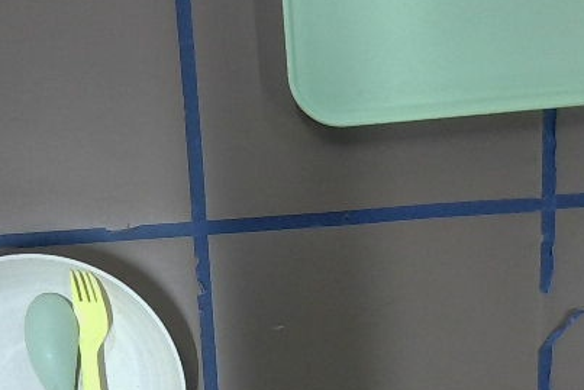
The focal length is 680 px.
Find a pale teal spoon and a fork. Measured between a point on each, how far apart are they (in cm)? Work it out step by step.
Pale teal spoon: pixel (49, 313), depth ≈ 45.8 cm
Fork: pixel (89, 299), depth ≈ 45.5 cm
Difference across the image ≈ 2.9 cm
Depth difference = 45.8 - 45.5 = 0.3 cm
Straight-line distance = √(difference across the image² + depth difference²) = √(2.9² + 0.3²) = 2.9 cm
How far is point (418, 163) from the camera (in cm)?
45.5
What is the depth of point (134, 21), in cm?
43.2
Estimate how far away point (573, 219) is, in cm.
46.5
